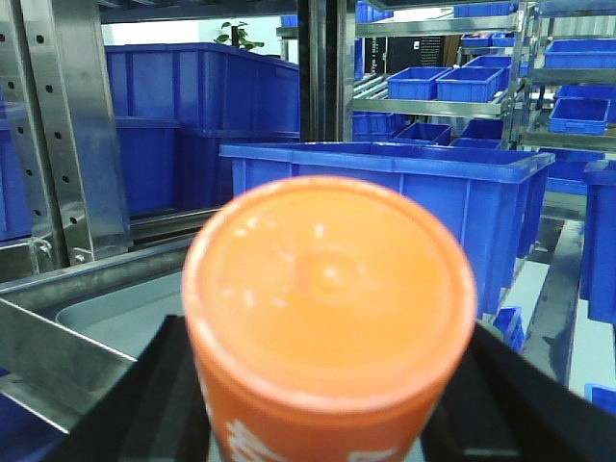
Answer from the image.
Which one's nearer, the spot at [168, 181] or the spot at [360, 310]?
The spot at [360, 310] is closer.
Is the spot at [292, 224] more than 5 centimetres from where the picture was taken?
Yes.
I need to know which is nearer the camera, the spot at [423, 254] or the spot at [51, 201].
The spot at [423, 254] is closer.
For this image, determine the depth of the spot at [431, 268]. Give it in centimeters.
Estimated at 8.6 centimetres.
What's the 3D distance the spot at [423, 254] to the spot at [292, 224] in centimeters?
That's roughly 2.5 centimetres.
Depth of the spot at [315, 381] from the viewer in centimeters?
It's roughly 7.3 centimetres from the lens.
